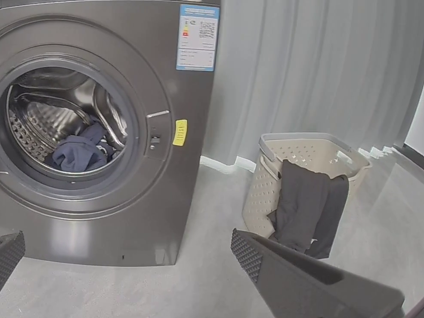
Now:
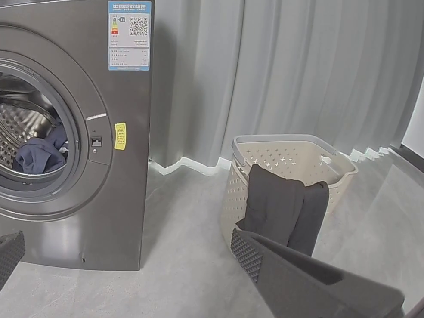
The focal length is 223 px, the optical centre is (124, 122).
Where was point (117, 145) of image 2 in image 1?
[176, 141]
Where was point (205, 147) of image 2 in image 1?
[224, 146]
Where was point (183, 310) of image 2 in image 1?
[219, 300]
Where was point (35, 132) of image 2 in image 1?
[62, 131]
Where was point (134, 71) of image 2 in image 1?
[200, 71]
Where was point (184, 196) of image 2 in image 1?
[206, 193]
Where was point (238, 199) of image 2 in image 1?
[266, 193]
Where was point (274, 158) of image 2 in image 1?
[295, 154]
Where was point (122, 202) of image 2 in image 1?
[172, 197]
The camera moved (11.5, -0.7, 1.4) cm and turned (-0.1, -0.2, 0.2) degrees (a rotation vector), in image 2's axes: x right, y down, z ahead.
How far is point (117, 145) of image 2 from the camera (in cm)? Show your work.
Match in image 1: (176, 141)
Lens distortion: small
With the camera's turn undone = (176, 141) rotated by (0.1, 0.2, -0.2) degrees = (177, 140)
Parallax in x = 177 - 117 = 60 px
Pixels from centre = 177 - 124 = 53 px
Depth = (focal length × move right - pixels from centre × move ahead) / parallax = (223 × 11.5 - 53 × 1.4) / 60 = (2564.5 - 74.2) / 60 = 2490.3 / 60 = 41.5 cm
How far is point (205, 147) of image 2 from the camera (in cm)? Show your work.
Match in image 1: (224, 146)
Lens distortion: too large to triangulate
Estimated depth ≈ 108.1 cm
